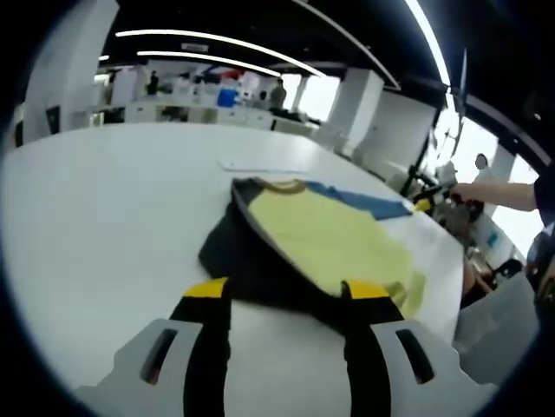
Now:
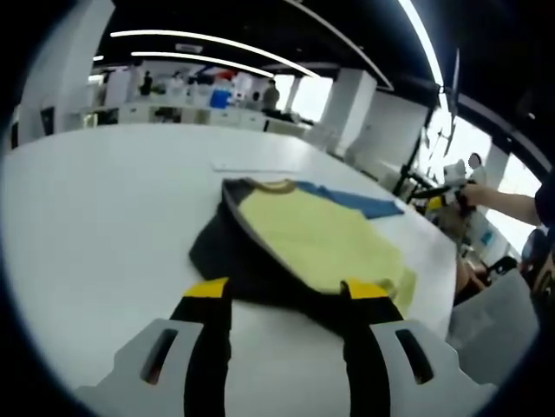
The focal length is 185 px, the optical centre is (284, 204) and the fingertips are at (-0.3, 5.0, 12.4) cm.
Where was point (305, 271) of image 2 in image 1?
[314, 273]
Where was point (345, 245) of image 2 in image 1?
[354, 246]
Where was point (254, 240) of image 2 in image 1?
[265, 241]
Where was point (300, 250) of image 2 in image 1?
[309, 252]
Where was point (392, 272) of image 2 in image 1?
[401, 274]
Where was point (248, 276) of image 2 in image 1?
[257, 277]
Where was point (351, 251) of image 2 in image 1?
[360, 253]
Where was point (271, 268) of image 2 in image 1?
[281, 269]
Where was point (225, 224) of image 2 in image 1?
[235, 225]
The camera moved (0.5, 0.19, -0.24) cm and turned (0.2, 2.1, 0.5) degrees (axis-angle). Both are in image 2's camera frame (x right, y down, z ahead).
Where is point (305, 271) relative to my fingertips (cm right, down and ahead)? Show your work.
In image 1: (314, 273)
Lens distortion: small
With the camera's turn undone = (314, 273) rotated by (-0.2, -2.1, -0.5) degrees = (308, 273)
Shift in x = 308 - 305 = 3 px, too small to triangulate
Depth ≈ 21.2 cm
Right of the camera ≈ 2.5 cm
Down from the camera ≈ 8.1 cm
Offset = (right, down, depth) - fingertips = (2.5, 8.1, 21.2) - (-0.3, 5.0, 12.4) = (2.8, 3.1, 8.8) cm
Between the fingers? no
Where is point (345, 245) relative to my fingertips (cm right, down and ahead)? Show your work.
In image 1: (354, 246)
Lens distortion: small
With the camera's turn undone = (354, 246) rotated by (-0.2, -2.1, -0.5) degrees = (347, 246)
Shift in x = 347 - 345 = 2 px, too small to triangulate
Depth ≈ 29.6 cm
Right of the camera ≈ 10.3 cm
Down from the camera ≈ 7.0 cm
Offset = (right, down, depth) - fingertips = (10.3, 7.0, 29.6) - (-0.3, 5.0, 12.4) = (10.6, 2.0, 17.2) cm
Between the fingers? no
